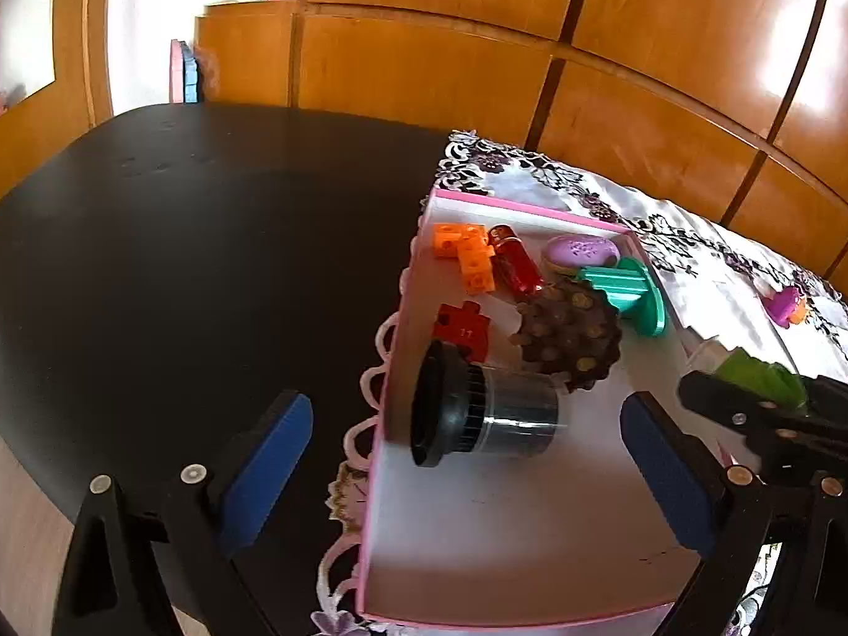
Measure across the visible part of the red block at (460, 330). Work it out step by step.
Real span ≈ 3.2 cm
Endpoints: (433, 329), (489, 333)
Span in the image = √((489 - 433)² + (333 - 329)²) = 56 px
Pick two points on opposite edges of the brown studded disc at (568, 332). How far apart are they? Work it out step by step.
Real span ≈ 6.2 cm
Endpoints: (536, 291), (604, 379)
Span in the image = √((604 - 536)² + (379 - 291)²) = 111 px
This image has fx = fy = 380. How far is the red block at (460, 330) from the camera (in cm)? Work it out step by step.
Depth = focal length · real span / span in the image = 380 · 3.2 / 56 = 21.7 cm
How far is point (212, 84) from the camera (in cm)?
52.5
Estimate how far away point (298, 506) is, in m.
0.140
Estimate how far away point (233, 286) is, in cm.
22.7
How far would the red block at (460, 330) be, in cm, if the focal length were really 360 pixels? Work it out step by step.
Depth = focal length · real span / span in the image = 360 · 3.2 / 56 = 20.6 cm
